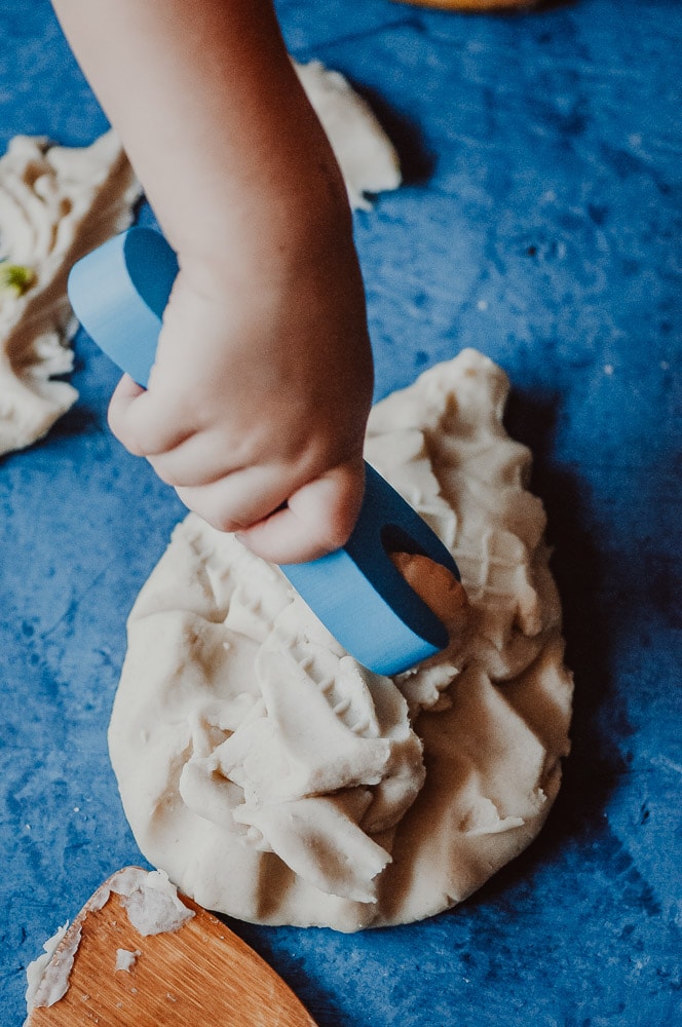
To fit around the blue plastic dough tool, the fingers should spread 0.035 m.
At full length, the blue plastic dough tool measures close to 0.140 m.
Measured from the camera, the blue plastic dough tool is 0.414 m away.
